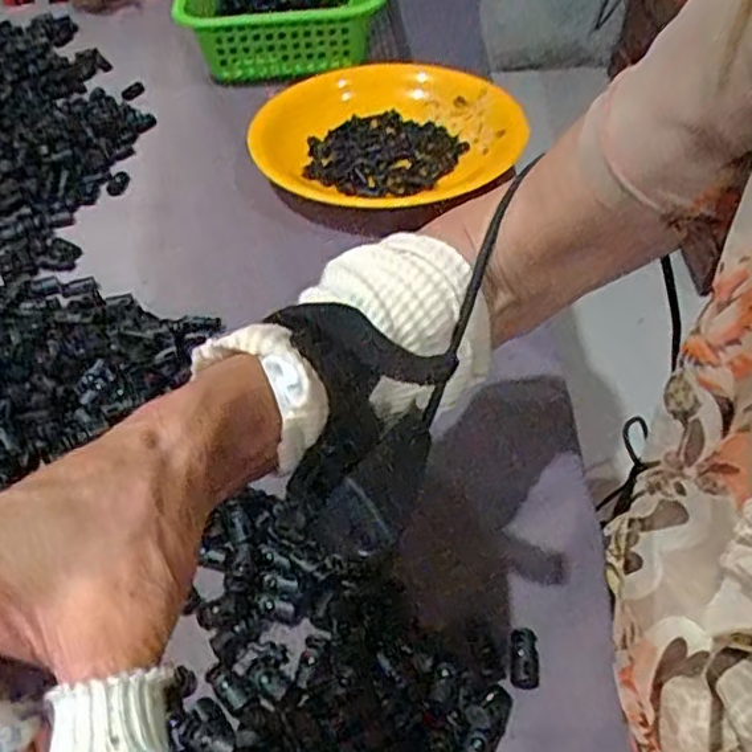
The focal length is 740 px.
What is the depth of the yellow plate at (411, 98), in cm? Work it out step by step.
Edges: (246, 134), (529, 134)
True size ≈ 26.1 cm
Size in pixels = 529 - 246 = 283 px
Depth = focal length * true size / size in pixels = 740 * 26.1 / 283 = 68.2 cm
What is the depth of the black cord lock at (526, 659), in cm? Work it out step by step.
Edges: (524, 627), (524, 690)
True size ≈ 3.1 cm
Size in pixels = 690 - 627 = 63 px
Depth = focal length * true size / size in pixels = 740 * 3.1 / 63 = 36.4 cm
